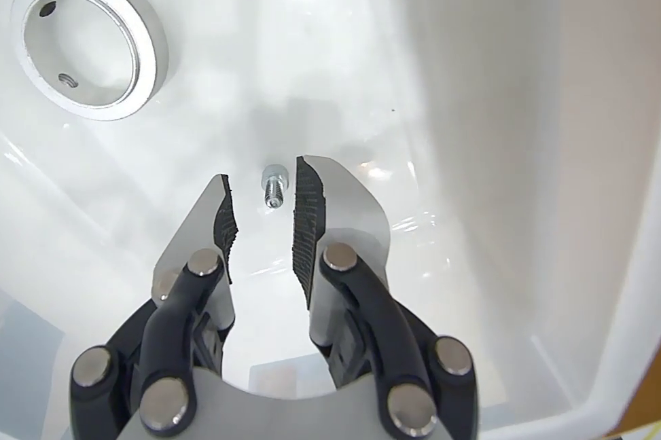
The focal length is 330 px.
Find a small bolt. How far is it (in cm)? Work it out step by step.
Location: (274, 186)
Endpoints: (274, 164), (274, 208)
Size in the image = 208 - 164 = 44 px
True size ~ 2.0 cm
Depth = focal length * true size / size in the image = 330 * 2.0 / 44 = 15.0 cm
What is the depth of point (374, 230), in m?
0.097
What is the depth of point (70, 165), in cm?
15.0
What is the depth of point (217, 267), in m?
0.085
